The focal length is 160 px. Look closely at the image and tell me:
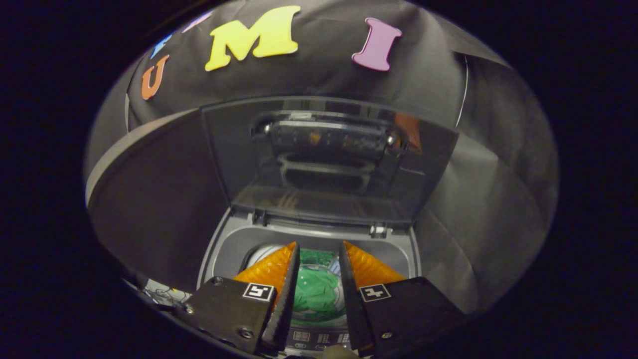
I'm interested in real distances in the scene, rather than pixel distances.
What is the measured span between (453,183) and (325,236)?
0.524 metres

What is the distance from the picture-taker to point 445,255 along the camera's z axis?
16.54 inches

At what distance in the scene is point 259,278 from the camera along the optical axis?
0.271 feet

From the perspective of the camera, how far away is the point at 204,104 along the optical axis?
0.440 m

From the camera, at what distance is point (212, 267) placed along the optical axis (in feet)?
0.619

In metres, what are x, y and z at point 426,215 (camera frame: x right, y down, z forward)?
(0.438, 0.164, 0.567)

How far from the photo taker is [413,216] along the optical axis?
9.73 inches

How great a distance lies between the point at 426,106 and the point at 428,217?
20.12 inches

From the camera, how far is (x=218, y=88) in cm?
40.3

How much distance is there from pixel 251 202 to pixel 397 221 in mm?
264

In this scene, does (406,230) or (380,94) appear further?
(380,94)

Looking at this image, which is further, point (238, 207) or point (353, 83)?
point (353, 83)

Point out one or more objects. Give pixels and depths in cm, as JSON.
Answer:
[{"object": "washing machine", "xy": [224, 250], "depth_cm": 22.7}]

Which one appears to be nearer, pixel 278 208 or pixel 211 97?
pixel 278 208

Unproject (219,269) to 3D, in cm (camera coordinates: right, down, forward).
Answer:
(-18.9, 18.4, 19.8)

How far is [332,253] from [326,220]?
0.082 m

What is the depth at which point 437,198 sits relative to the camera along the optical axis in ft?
1.698

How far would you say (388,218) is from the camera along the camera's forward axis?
10.05 inches
